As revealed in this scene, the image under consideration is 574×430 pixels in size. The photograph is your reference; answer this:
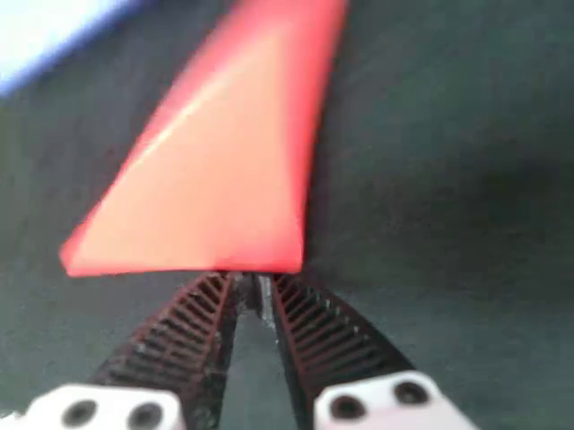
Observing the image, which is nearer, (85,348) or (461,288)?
(461,288)

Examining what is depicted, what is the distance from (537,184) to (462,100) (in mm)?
28

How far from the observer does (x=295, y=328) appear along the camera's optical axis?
3.88 inches

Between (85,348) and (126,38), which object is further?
(85,348)

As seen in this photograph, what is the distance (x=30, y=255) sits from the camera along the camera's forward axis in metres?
0.125

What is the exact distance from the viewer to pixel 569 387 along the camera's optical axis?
0.127 m

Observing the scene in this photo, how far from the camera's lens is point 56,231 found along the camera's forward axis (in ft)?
0.389

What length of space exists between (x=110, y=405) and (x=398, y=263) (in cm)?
7.6

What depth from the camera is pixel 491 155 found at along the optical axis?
92 mm

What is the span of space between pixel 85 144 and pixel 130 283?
0.153ft

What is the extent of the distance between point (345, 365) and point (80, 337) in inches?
4.00

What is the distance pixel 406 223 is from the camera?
4.14 inches

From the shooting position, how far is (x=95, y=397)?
0.075 meters

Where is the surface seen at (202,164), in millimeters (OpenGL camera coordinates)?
(-19, 10, -95)

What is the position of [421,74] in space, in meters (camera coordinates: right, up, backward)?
(0.029, 0.028, -0.085)

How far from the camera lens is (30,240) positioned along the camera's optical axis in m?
0.121

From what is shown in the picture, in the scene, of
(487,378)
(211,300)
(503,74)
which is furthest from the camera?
(487,378)

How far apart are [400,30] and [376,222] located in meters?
0.047

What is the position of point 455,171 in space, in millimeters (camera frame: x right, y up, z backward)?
(40, 9, -95)

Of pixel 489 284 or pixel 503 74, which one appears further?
pixel 489 284

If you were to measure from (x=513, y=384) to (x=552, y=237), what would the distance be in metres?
0.057

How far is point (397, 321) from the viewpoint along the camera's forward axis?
0.399 feet

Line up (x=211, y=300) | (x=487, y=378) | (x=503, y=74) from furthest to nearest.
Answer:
(x=487, y=378), (x=211, y=300), (x=503, y=74)
